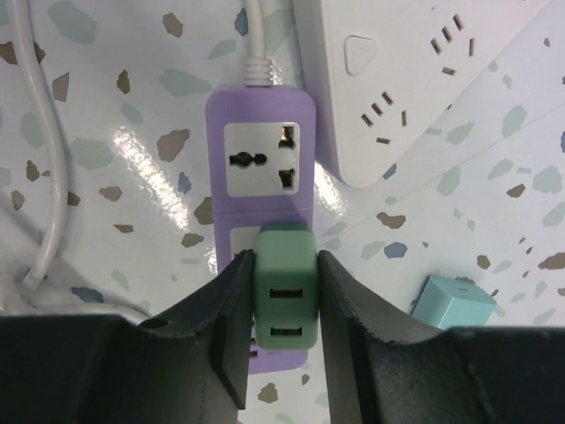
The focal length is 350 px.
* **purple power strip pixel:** column 260, row 141
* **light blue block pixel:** column 455, row 305
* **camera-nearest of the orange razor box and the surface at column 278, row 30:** not in the image
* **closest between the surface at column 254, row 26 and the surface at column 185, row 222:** the surface at column 254, row 26
